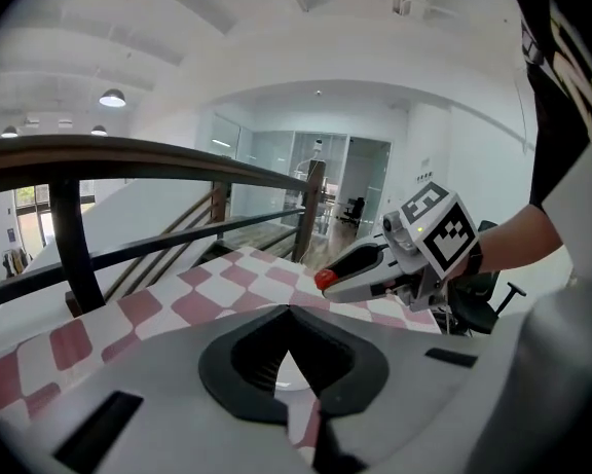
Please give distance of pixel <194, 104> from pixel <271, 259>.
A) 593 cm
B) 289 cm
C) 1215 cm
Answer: B)
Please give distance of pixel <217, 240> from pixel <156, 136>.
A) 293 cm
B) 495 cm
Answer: A)
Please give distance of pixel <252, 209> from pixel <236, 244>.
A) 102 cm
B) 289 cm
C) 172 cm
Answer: C)
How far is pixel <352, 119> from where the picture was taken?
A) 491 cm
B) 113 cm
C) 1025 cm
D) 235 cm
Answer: D)
